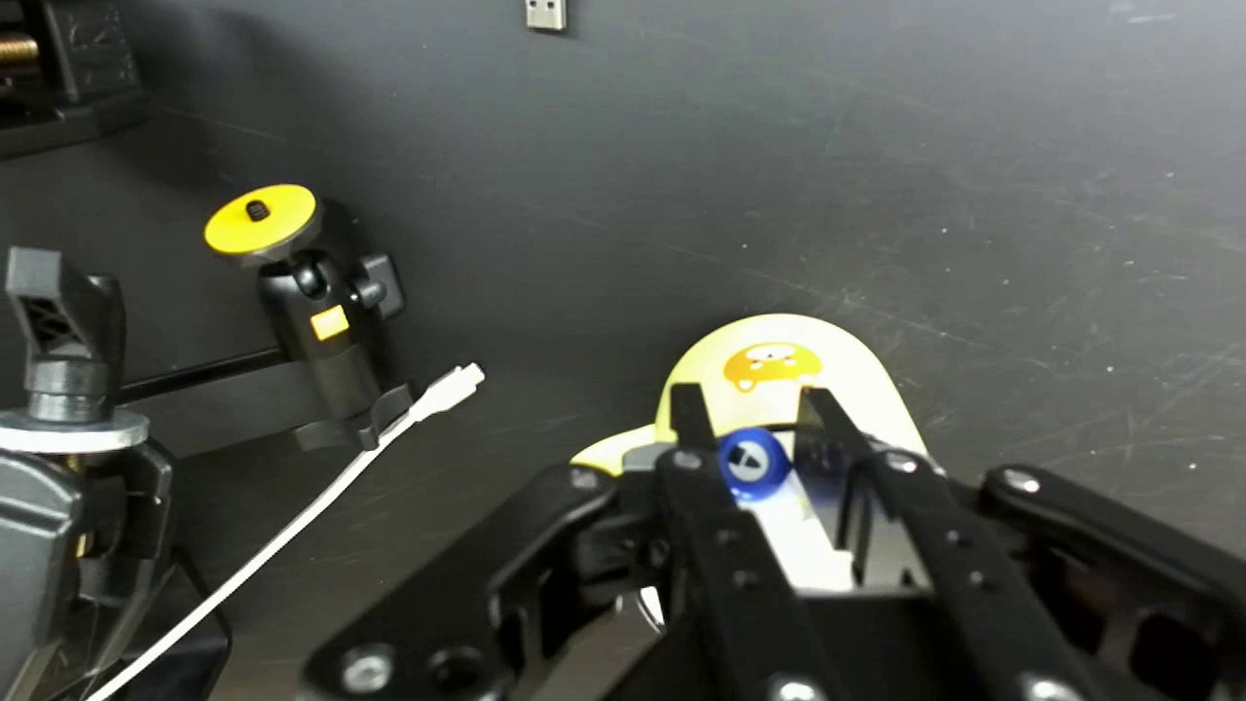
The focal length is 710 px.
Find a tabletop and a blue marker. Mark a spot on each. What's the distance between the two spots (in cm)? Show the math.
Tabletop: pixel (584, 244), depth ≈ 25.4 cm
Blue marker: pixel (754, 461), depth ≈ 16.7 cm
Offset in the image plane ≈ 7.8 cm
Depth offset = 25.4 − 16.7 = 8.7 cm
Straight-line distance = √(offset in the image plane² + depth offset²) = √(7.8² + 8.7²) = 11.7 cm
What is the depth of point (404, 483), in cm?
31.4
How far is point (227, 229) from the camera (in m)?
0.220
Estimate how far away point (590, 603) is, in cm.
12.0
